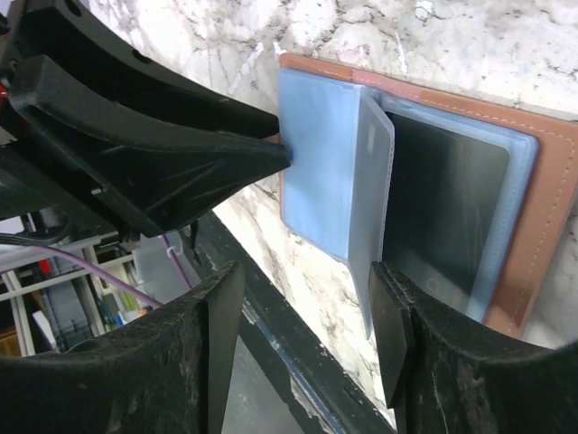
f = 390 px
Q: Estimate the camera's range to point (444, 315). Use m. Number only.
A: 0.087
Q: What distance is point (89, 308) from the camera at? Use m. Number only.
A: 2.378
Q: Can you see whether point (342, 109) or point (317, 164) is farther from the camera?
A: point (317, 164)
